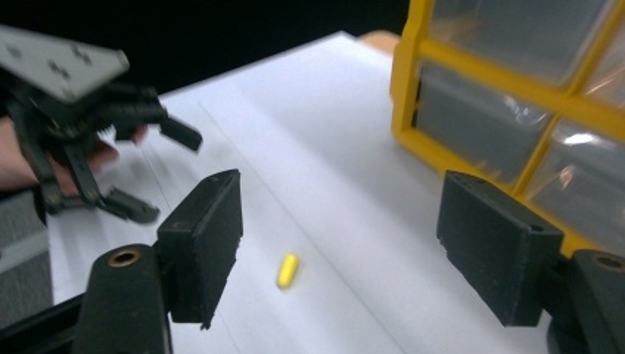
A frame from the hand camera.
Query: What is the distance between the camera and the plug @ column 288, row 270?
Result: I'd estimate 25.1 cm.
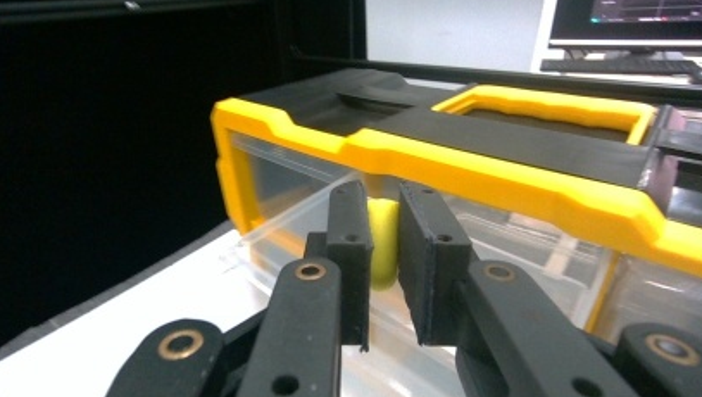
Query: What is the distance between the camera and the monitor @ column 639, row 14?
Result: I'd estimate 122.7 cm.
